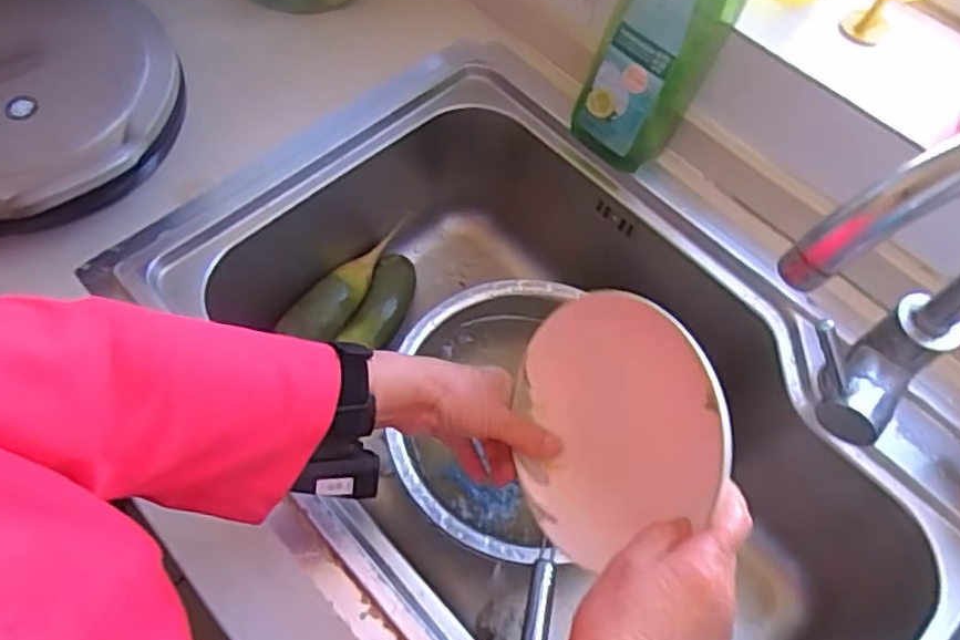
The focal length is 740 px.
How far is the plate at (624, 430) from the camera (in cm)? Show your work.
Opposite edges: (601, 289), (601, 572)
True span ≈ 18.1 cm
Apparent span = 572 - 289 = 283 px
Distance from the camera = focal length · true span / apparent span = 740 · 18.1 / 283 = 47.3 cm
